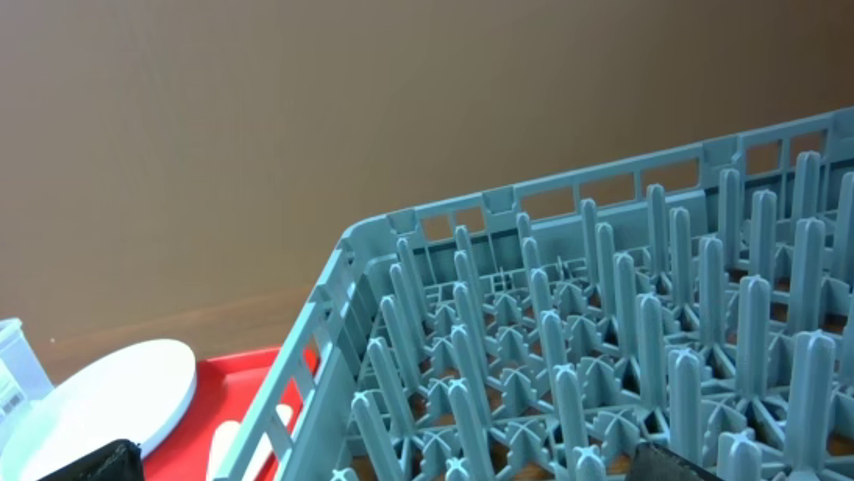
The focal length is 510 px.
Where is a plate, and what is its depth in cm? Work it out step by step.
Location: (102, 409)
Endpoints: (11, 435), (196, 385)
Size in pixels = sqrt((196 - 11)^2 + (435 - 385)^2) = 192 px
Real size: about 18.2 cm
Distance = focal length * real size / size in pixels = 510 * 18.2 / 192 = 48.3 cm
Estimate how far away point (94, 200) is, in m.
0.640
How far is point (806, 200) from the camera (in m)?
0.403
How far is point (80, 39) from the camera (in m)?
0.556
